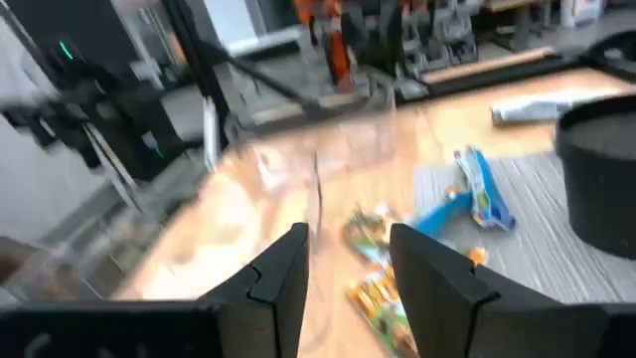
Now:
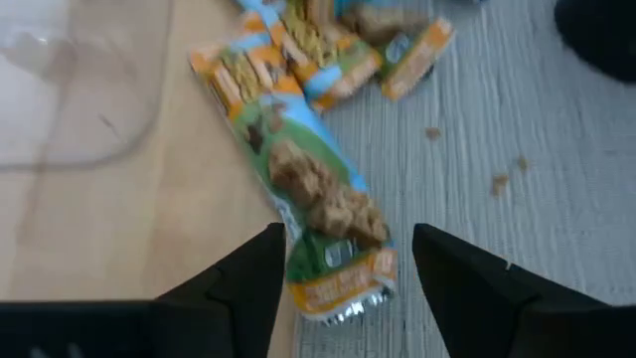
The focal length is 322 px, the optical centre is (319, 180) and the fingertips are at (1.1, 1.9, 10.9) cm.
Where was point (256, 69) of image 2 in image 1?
[380, 292]
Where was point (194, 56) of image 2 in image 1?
[346, 288]
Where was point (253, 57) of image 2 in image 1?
[377, 283]
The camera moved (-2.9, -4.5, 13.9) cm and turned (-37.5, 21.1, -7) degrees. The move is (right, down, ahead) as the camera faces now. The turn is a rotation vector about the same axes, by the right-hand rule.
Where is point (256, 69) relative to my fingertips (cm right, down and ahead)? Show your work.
Same point in image 1: (380, 292)
Lens distortion: small
Without the rotation = (380, 292) rotated by (37.5, -21.1, 7) degrees = (255, 70)
Disparity in x = 255 − 256 = -1 px, too small to triangulate
Depth ≈ 14.3 cm
Right of the camera = (x − centre x) × depth / focal length = (256 − 319) × 14.3 / 322 = -2.8 cm
Down from the camera = (y − centre y) × depth / focal length = (69 − 180) × 14.3 / 322 = -4.9 cm
From the fingertips = (right, down, depth) − fingertips = (-2.8, -4.9, 14.3) − (1.1, 1.9, 10.9) = (-3.9, -6.8, 3.4) cm
Between the fingers? no
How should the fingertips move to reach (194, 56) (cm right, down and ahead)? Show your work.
Same point in image 1: (346, 288)
Lens distortion: small
Without the rotation = (346, 288) rotated by (37.5, -21.1, 7) degrees = (220, 62)
Disparity in x = 220 − 194 = 26 px
Pixels from centre = 220 − 319 = -99 px
Depth = (focal length × move right − pixels from centre × move ahead) / disparity = (322 × (-2.9) − (-99) × 13.9) / 26 = (-933.8 − (-1376.1)) / 26 = 442.3 / 26 = 17.0 cm
Right of the camera = (x − centre x) × depth / focal length = (194 − 319) × 17.0 / 322 = -6.6 cm
Down from the camera = (y − centre y) × depth / focal length = (56 − 180) × 17.0 / 322 = -6.5 cm
From the fingertips = (right, down, depth) − fingertips = (-6.6, -6.5, 17.0) − (1.1, 1.9, 10.9) = (-7.7, -8.4, 6.1) cm
Between the fingers? no
